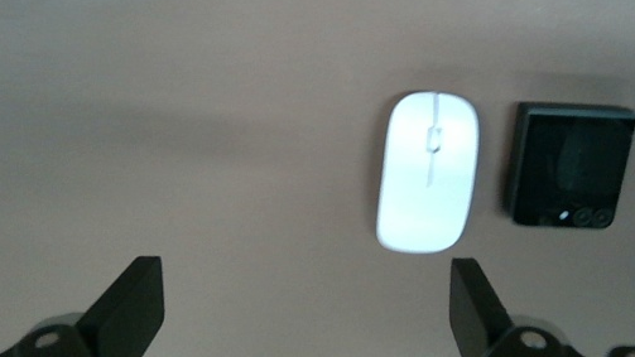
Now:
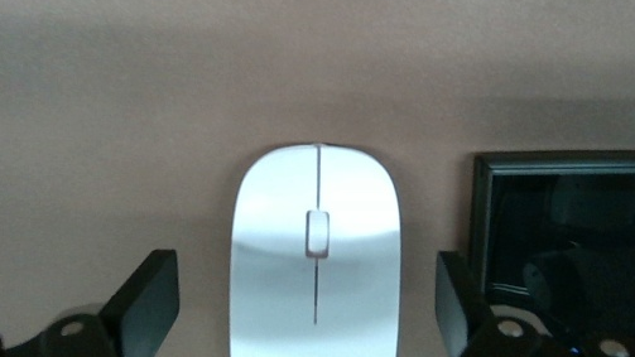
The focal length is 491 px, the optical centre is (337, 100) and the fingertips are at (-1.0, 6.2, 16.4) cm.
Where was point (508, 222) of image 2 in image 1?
[534, 143]
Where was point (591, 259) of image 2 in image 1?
[577, 167]
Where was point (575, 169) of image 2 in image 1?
[575, 113]
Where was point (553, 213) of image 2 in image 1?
[559, 140]
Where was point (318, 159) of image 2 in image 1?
[435, 98]
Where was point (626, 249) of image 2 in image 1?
[598, 161]
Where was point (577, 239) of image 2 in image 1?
[571, 155]
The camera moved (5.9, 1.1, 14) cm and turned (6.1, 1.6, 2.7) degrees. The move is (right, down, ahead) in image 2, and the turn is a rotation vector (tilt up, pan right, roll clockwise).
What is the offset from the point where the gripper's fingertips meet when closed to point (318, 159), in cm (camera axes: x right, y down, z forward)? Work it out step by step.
Match in image 1: (435, 98)
Lens distortion: small
Corrected for the turn = (435, 98) rotated by (-6.1, -1.6, -2.7) degrees = (422, 146)
Shift in x = 422 - 318 = 104 px
Pixels from centre = 422 - 337 = 85 px
Depth = (focal length × move right - pixels from centre × move ahead) / shift = (491 × 5.9 - 85 × 14) / 104 = (2896.9 - 1190) / 104 = 1706.9 / 104 = 16.4 cm
Right of the camera = (x - centre x) × depth / focal length = (318 - 337) × 16.4 / 491 = -0.6 cm
Down from the camera = (y - centre y) × depth / focal length = (159 - 100) × 16.4 / 491 = 2.0 cm
From the fingertips = (right, down, depth) - fingertips = (-0.6, 2.0, 16.4) - (-1.0, 6.2, 16.4) = (0.4, -4.2, 0.0) cm
Between the fingers? no
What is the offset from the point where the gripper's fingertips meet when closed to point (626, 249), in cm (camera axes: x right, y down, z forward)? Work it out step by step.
Match in image 1: (598, 161)
Lens distortion: small
Corrected for the turn = (598, 161) rotated by (-6.1, -1.6, -2.7) degrees = (589, 201)
Shift in y = 201 - 249 = -48 px
Pixels from centre = 201 - 100 = 101 px
Depth = (focal length × move down - pixels from centre × move ahead) / shift = (491 × 1.1 - 101 × 14) / (-48) = (540.1 - 1414) / (-48) = -873.9 / (-48) = 18.2 cm
Right of the camera ≈ 10.9 cm
Down from the camera ≈ 5.6 cm
From the fingertips = (right, down, depth) - fingertips = (10.9, 5.6, 18.2) - (-1.0, 6.2, 16.4) = (11.9, -0.6, 1.8) cm
Between the fingers? no
